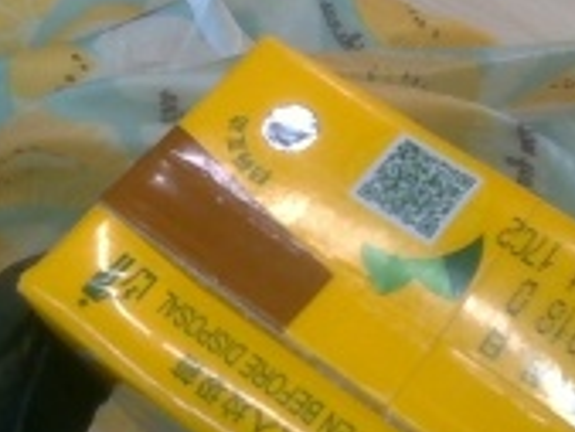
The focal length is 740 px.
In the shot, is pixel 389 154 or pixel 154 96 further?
pixel 154 96

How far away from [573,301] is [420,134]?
0.075 ft

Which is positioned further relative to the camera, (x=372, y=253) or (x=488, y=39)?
(x=488, y=39)

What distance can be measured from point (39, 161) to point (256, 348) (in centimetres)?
8.4

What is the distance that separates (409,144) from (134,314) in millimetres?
33

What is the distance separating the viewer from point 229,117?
81mm

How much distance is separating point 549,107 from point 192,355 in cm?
13.8

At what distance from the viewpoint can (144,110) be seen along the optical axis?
0.438 ft

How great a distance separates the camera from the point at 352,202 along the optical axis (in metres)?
0.075

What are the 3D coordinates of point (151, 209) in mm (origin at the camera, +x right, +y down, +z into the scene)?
(-14, -1, 76)

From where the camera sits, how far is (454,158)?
72mm

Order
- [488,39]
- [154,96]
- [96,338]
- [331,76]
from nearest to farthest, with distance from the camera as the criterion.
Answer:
[96,338]
[331,76]
[154,96]
[488,39]

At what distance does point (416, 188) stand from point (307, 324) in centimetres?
1.8

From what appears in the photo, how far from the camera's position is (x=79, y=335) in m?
0.061

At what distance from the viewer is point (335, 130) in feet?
0.262

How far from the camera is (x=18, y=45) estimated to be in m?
0.172

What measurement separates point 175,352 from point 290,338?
0.011 meters

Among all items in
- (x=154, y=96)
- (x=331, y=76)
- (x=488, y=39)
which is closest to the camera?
(x=331, y=76)

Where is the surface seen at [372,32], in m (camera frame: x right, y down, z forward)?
(0.021, -0.045, 0.182)

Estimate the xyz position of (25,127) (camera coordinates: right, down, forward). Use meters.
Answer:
(-0.047, -0.016, 0.135)

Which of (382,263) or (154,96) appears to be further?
(154,96)

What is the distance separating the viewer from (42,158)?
0.450 feet

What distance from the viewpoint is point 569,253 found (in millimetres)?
69
